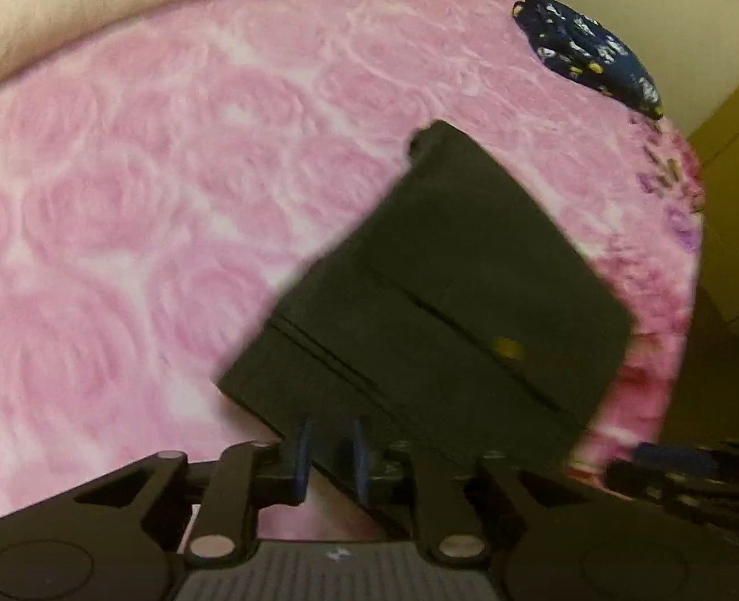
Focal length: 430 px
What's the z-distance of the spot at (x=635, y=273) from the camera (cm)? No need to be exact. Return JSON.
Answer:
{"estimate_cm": 43}
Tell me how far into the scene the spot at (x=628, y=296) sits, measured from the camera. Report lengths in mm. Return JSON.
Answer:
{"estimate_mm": 405}
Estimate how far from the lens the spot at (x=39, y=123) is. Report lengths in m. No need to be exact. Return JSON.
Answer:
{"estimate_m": 0.29}
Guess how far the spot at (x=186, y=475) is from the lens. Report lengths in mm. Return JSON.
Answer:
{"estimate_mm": 85}
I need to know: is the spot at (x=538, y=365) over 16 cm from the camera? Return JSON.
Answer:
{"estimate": true}
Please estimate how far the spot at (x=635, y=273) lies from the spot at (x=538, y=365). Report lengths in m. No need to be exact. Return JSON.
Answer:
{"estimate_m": 0.28}
